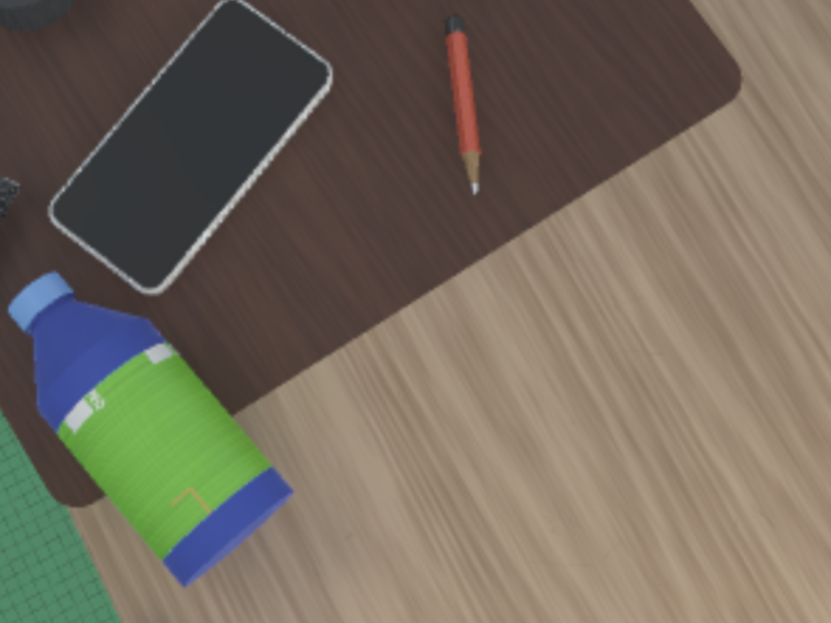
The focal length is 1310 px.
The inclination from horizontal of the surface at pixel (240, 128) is 0°.
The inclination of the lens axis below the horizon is 78°.
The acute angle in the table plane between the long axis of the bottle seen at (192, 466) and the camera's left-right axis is 48°.
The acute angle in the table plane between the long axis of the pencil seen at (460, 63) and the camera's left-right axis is 84°.
